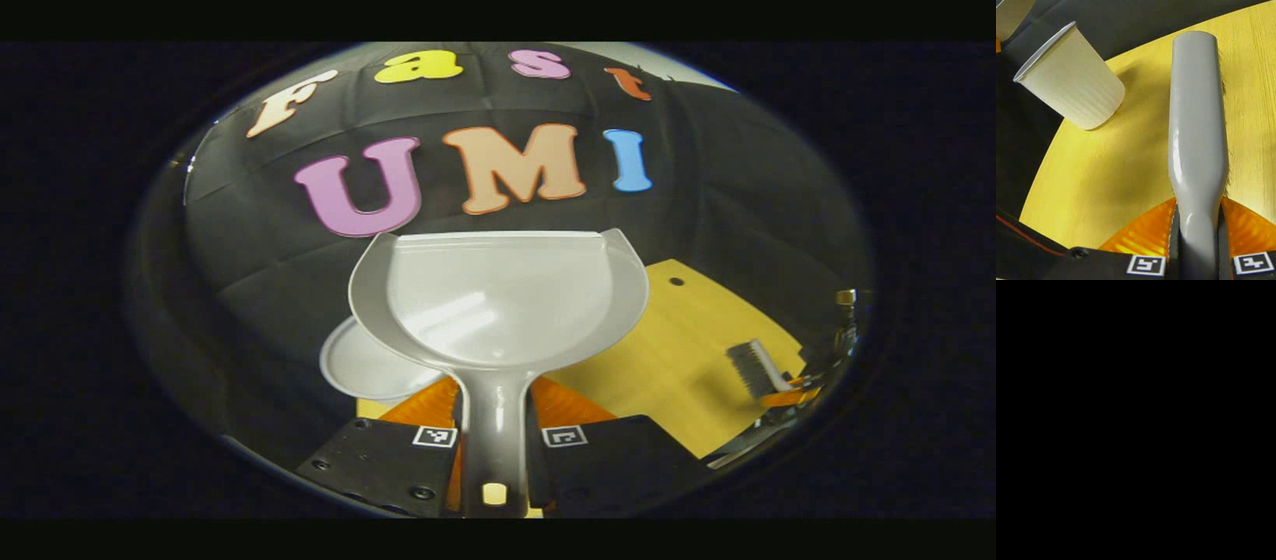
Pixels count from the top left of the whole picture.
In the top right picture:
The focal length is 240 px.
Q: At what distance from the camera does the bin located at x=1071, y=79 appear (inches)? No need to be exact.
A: The bin located at x=1071, y=79 lies at roughly 19 inches from the camera.
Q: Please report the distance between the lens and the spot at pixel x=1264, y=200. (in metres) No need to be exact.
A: In this image, the depth of the spot at pixel x=1264, y=200 is roughly 0.26 metres.
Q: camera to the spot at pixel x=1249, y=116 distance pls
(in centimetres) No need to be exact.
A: The spot at pixel x=1249, y=116 lies at roughly 34 centimetres from the camera.
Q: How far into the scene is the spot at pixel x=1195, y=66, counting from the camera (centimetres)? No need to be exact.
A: The depth of the spot at pixel x=1195, y=66 is 13 centimetres.
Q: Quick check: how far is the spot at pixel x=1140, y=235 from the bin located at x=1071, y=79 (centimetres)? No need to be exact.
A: The bin located at x=1071, y=79 lies at a distance from the spot at pixel x=1140, y=235 of about 46 centimetres.
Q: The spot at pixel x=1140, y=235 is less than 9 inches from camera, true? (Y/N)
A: Y
